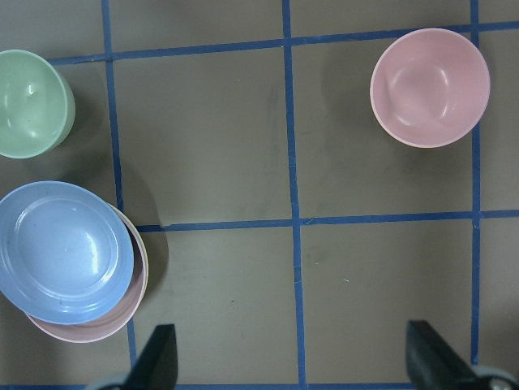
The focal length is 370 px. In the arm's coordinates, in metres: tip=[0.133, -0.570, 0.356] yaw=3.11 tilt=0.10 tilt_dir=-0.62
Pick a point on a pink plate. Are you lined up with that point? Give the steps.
Pink plate: at (430, 91)
Where the gripper would land: (291, 226)
Error right in the picture ≈ 0.179 m
Error up in the picture ≈ 0.174 m
Picture right, in the arm's axes = (cos(yaw), sin(yaw)) = (cos(3.11), sin(3.11)) = (-1.000, 0.032)
Picture up, in the arm's axes = (-sin(yaw), cos(yaw)) = (-0.032, -1.000)
Move = error right · picture right + error up · picture up = 0.179 · (-1.000, 0.032) + 0.174 · (-0.032, -1.000) = (-0.185, -0.168) m
Target = tip + move = (0.133, -0.570) + (-0.185, -0.168) = (-0.052, -0.738) m
Length of the move = √((-0.185)² + (-0.168)²) = 0.250 m
Lined up (within 0.02 m)? 0.250 ≥ 0.02, so no
